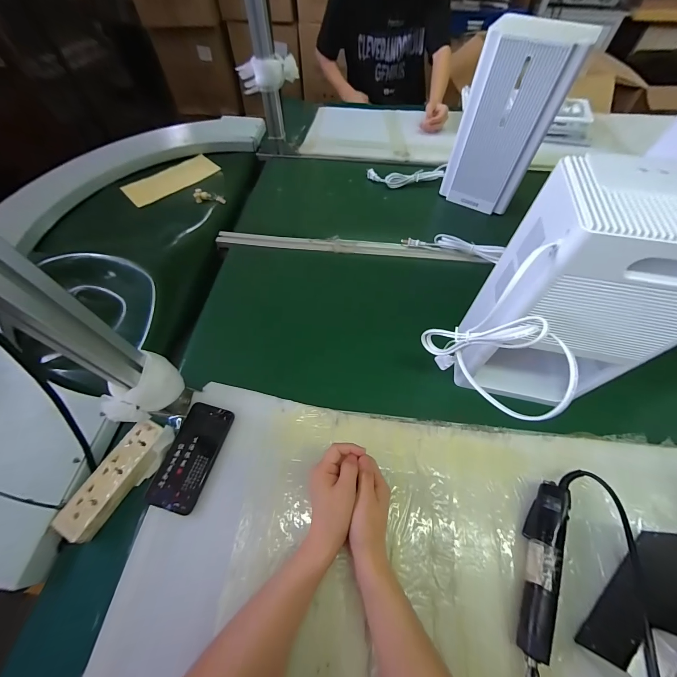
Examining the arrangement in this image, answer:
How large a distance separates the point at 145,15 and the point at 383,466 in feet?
7.308

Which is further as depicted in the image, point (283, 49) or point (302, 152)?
point (283, 49)

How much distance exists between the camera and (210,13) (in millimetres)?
1443

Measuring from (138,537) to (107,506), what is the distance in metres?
0.066

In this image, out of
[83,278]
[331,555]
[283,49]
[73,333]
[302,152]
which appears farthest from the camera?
[283,49]

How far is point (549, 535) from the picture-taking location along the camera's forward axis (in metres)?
0.388

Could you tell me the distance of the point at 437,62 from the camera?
3.685 feet

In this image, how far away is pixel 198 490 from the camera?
17.37 inches

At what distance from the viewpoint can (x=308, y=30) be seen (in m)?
1.540

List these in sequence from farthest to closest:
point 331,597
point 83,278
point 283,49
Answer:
point 283,49 → point 83,278 → point 331,597

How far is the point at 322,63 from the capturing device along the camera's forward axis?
1210 millimetres

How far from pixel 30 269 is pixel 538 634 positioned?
25.68 inches

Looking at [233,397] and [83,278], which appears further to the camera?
[83,278]

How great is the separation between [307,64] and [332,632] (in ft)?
7.645

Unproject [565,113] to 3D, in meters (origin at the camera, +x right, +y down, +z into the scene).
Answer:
(0.774, -0.764, 0.990)

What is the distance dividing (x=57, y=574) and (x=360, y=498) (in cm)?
43.3

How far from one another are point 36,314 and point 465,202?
0.935m

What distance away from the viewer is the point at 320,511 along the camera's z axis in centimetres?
36.5

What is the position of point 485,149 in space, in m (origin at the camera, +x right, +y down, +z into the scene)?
(0.363, -0.468, 0.718)

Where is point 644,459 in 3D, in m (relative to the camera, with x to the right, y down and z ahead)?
(0.489, 0.194, 0.465)

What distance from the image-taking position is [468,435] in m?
0.486

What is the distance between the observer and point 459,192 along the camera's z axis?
0.827m

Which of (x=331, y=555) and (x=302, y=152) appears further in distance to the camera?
(x=302, y=152)
